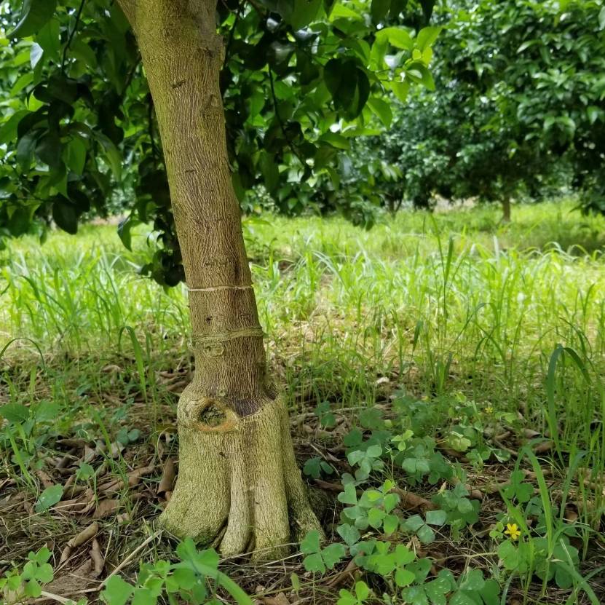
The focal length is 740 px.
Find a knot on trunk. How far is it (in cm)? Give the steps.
Position in the image: (212, 415)
Edge pixels: (188, 410), (237, 422)
Apparent size = √((237 - 188)² + (422 - 410)²) = 50 px
True size ≈ 6.7 cm
Distance = focal length × true size / apparent size = 740 × 6.7 / 50 = 99.2 cm
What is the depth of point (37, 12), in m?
0.932
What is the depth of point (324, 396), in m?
1.401
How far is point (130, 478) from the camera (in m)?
1.118
